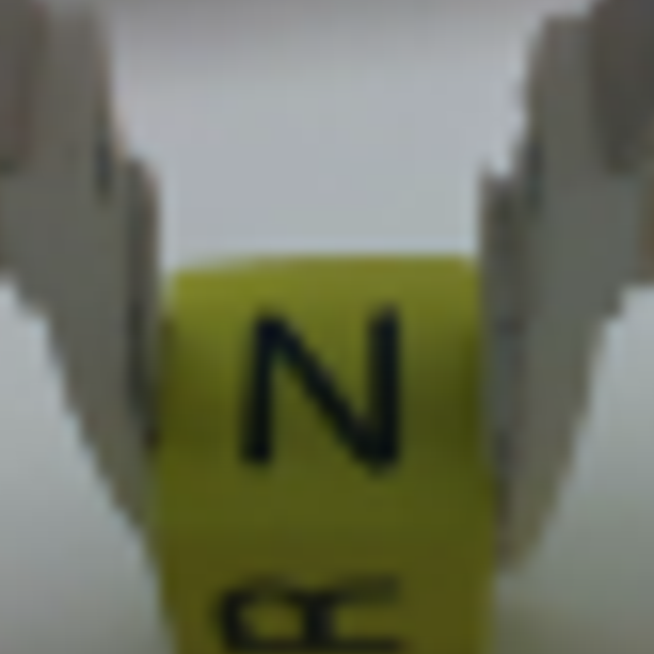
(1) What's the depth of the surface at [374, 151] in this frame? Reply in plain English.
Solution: It's about 24.4 cm away.
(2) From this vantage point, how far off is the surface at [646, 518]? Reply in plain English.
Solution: Its depth is about 20.4 cm.
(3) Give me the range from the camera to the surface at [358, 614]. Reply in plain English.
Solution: I'd say 19.0 cm.
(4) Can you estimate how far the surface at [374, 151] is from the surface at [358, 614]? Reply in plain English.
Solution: Close to 7.9 cm.
